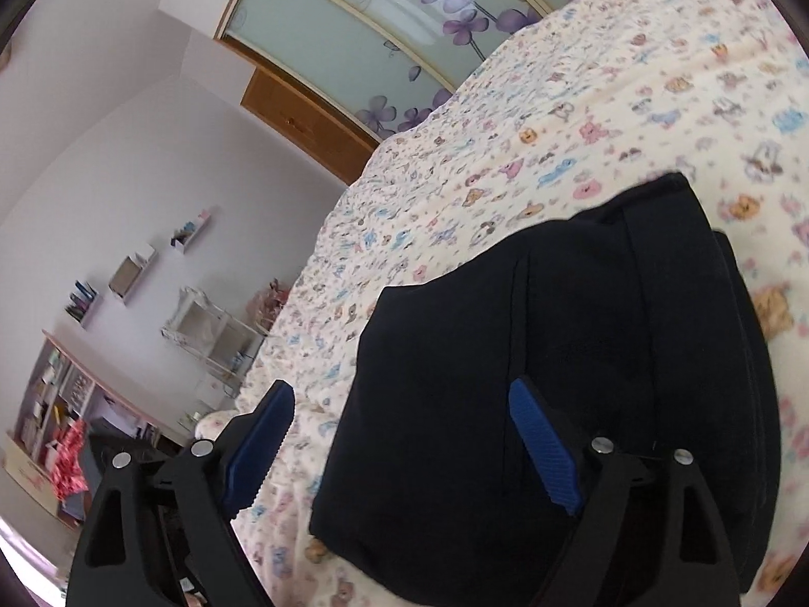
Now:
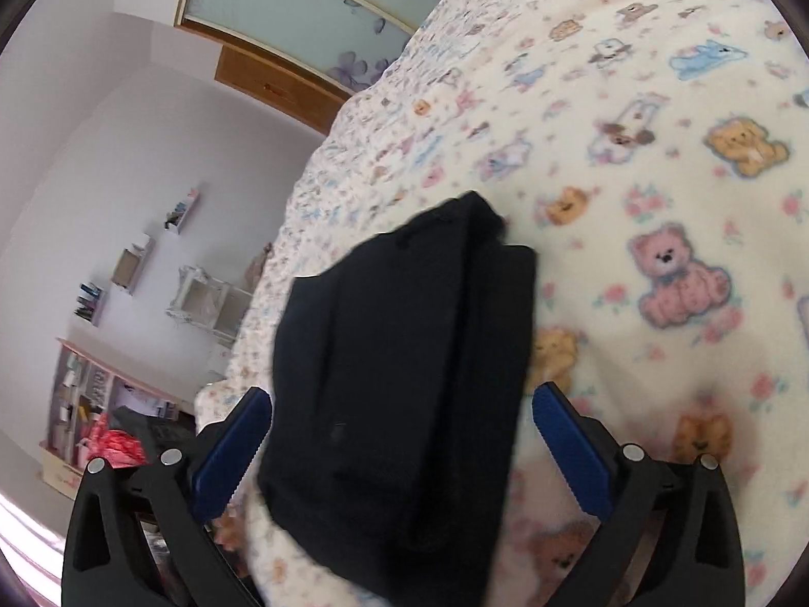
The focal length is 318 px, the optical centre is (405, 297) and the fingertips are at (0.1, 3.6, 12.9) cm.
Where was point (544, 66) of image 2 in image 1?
[677, 111]
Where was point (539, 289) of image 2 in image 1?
[740, 264]
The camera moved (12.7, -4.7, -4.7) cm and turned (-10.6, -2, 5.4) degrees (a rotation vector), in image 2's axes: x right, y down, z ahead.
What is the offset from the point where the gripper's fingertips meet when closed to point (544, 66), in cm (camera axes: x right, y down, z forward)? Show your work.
Match in image 1: (677, 111)
Lens distortion: too large to triangulate
Depth ~ 17.1 cm
Right of the camera ~ 10.2 cm
Down from the camera ~ -16.9 cm
Offset = (right, down, depth) - fingertips = (10.2, -16.9, 17.1) - (0.1, 3.6, 12.9) = (10.1, -20.5, 4.2) cm
If I closed now, would that point be between the fingertips? no
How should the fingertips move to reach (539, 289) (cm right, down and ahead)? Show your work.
Match in image 1: (740, 264)
Lens distortion: too large to triangulate
Depth ~ 12.0 cm
Right of the camera ~ 5.4 cm
Down from the camera ~ -0.3 cm
Offset = (right, down, depth) - fingertips = (5.4, -0.3, 12.0) - (0.1, 3.6, 12.9) = (5.3, -3.9, -0.9) cm
If I closed now, would that point be between the fingertips? no
